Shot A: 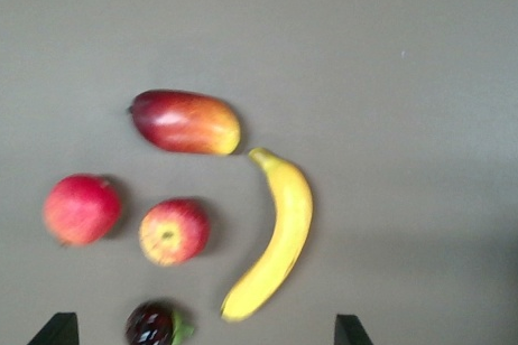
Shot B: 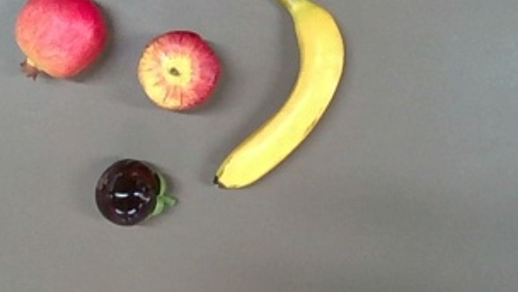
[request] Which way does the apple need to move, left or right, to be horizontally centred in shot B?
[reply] right
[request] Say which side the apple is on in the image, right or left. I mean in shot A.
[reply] left
